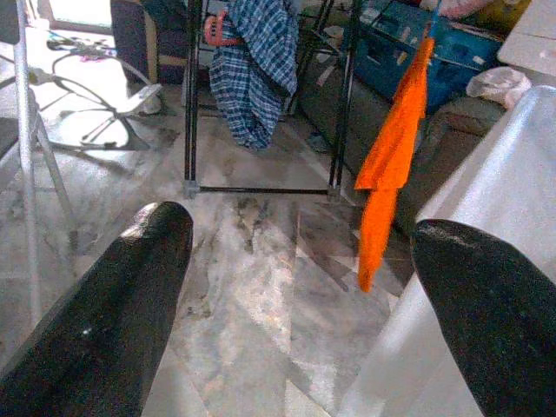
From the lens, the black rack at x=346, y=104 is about 1.270m away.
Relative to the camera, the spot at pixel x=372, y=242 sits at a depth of 0.873m.
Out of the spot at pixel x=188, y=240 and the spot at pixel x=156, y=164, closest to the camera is the spot at pixel x=188, y=240.
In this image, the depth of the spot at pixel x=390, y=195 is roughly 0.796m.
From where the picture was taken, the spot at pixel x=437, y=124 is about 1.066m away.
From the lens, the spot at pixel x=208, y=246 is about 1.055m away.
